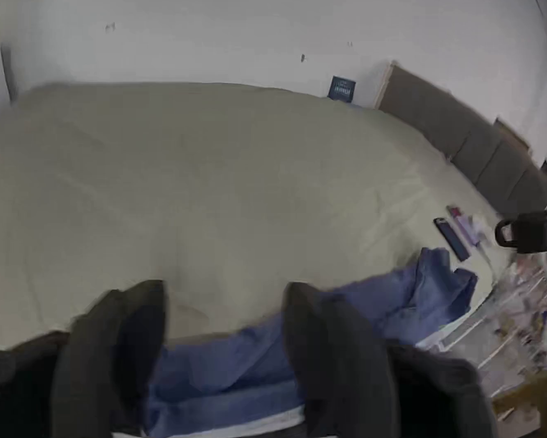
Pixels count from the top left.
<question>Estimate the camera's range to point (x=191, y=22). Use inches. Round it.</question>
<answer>29</answer>
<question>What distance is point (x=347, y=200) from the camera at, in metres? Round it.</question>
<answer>0.55</answer>
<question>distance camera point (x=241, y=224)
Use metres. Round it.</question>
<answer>0.42</answer>
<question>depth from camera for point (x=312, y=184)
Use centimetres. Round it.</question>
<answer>55</answer>
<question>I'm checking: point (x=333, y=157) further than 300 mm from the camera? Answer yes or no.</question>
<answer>yes</answer>
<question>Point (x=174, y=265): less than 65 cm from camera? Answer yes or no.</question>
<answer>yes</answer>
